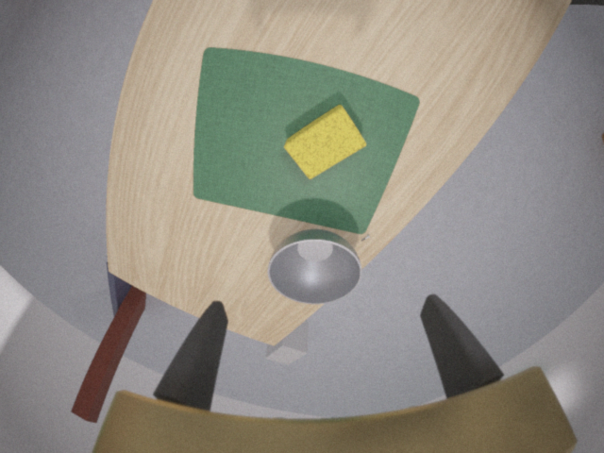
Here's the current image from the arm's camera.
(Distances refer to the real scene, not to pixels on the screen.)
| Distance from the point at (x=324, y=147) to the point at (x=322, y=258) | 9.1 inches |
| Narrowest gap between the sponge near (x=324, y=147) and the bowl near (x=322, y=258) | 3.3 inches |
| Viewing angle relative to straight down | 36° |
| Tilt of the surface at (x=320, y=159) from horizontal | 0° |
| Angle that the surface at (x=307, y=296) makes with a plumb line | 8° |
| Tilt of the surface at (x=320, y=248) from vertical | 90° |
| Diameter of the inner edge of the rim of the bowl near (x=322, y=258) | 5.9 inches |
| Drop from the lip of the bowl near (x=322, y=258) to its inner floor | 2.7 inches |
